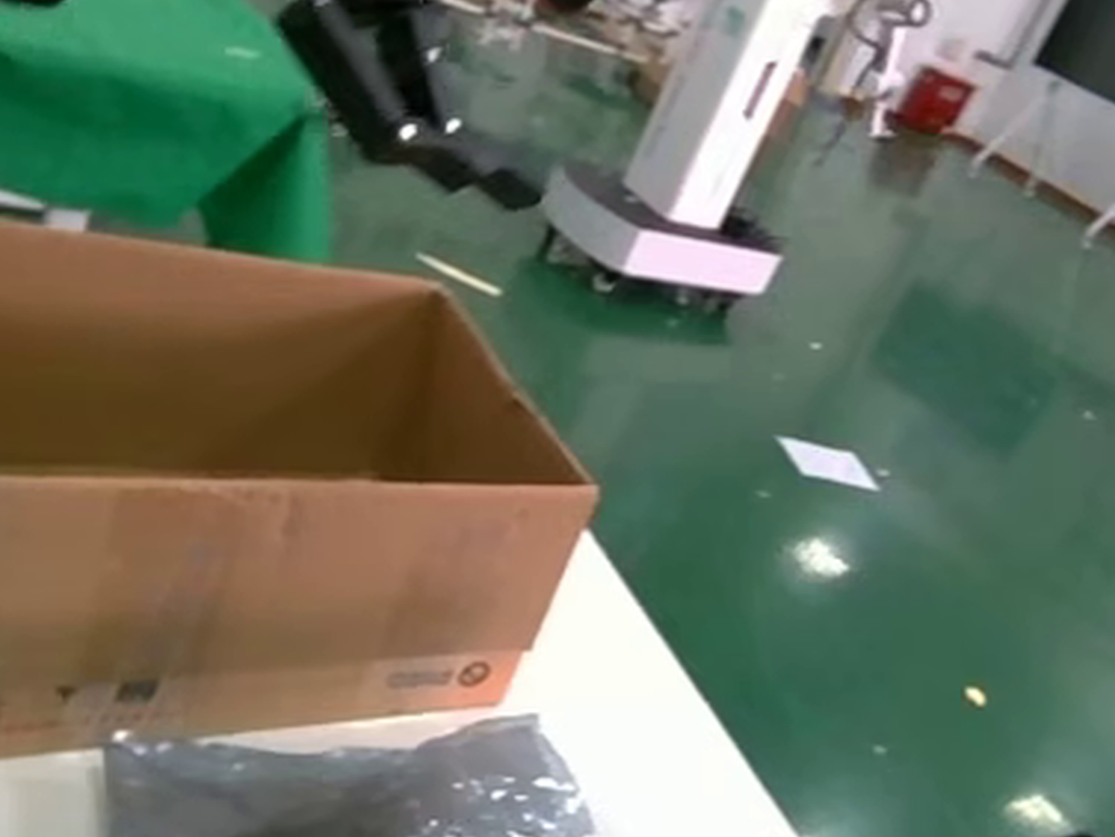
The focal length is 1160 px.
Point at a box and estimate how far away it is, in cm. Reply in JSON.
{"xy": [220, 489], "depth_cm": 51.9}
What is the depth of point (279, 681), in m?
0.606
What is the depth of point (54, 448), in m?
0.729
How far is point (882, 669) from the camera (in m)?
2.306
